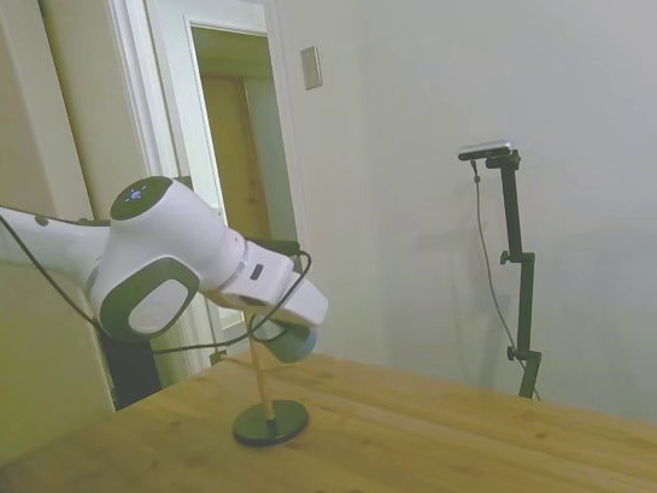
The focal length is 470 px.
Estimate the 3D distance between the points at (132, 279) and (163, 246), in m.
0.046
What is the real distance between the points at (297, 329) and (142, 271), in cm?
27.3
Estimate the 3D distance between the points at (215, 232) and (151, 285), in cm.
9.1
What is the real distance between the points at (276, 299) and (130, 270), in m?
0.161
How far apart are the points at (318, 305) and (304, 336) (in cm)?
14.3
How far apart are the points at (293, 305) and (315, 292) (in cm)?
3.8
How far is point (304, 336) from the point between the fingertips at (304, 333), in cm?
1.4
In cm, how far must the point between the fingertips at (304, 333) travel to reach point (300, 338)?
1.4
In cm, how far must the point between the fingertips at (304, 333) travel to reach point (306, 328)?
1.6
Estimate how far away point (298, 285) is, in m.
0.576
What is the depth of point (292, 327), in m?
0.691
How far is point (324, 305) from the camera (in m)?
0.609
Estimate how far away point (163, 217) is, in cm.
47.9
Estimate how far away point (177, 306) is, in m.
0.514
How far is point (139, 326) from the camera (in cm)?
50.0
